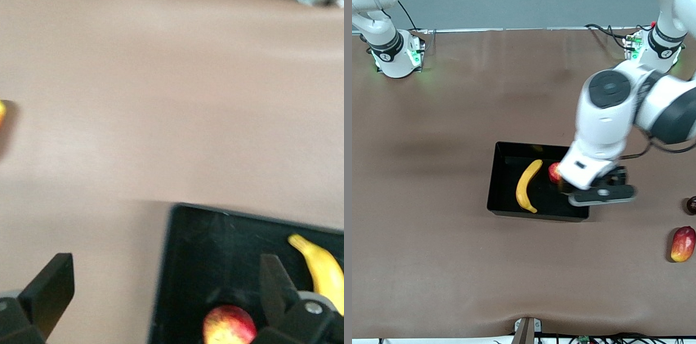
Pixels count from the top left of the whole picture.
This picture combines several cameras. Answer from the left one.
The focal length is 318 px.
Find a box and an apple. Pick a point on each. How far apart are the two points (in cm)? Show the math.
Box: pixel (200, 262), depth ≈ 44.9 cm
Apple: pixel (229, 326), depth ≈ 38.0 cm
Offset in the image plane ≈ 6.2 cm
Depth offset = 44.9 - 38.0 = 6.9 cm
Distance = √(offset in the image plane² + depth offset²) = √(6.2² + 6.9²) = 9.3 cm
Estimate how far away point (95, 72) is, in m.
0.484
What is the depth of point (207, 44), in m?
0.475
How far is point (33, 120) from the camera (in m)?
0.485
